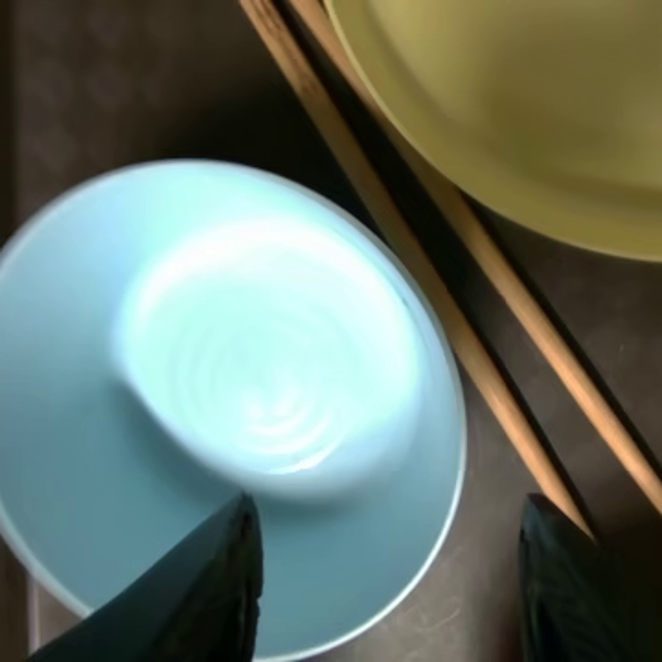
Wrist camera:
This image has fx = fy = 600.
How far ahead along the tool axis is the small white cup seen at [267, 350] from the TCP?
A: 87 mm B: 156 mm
A
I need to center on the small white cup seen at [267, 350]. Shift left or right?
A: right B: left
B
